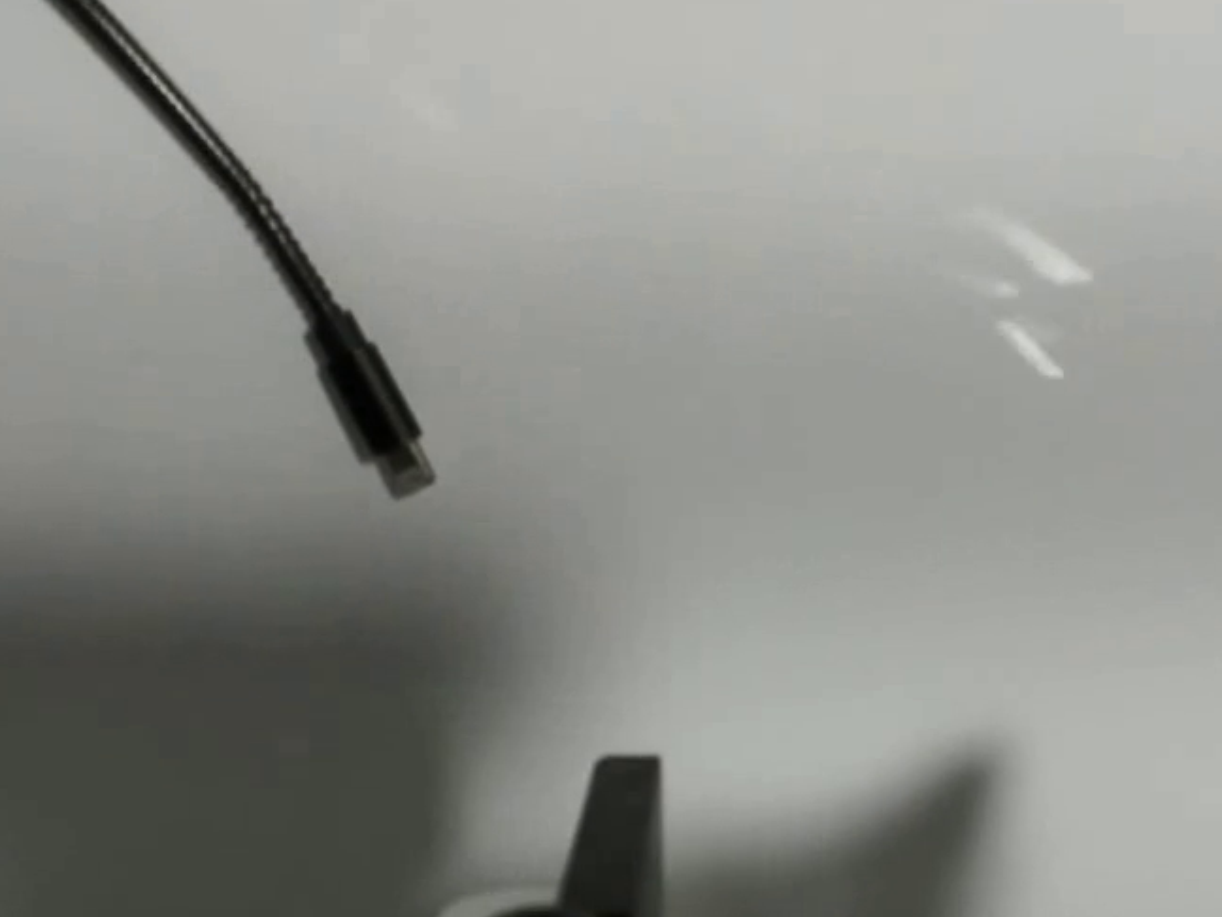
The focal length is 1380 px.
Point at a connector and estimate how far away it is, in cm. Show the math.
Pixel: (385, 433)
Endpoints: (324, 323), (417, 491)
Size in pixels = √((417 − 324)² + (491 − 323)²) = 192 px
Physical size ≈ 2.6 cm
Depth = focal length × physical size ÷ size in pixels = 1380 × 2.6 ÷ 192 = 18.7 cm
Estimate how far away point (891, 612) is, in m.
0.223
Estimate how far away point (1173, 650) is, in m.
0.235
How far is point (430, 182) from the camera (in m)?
0.185
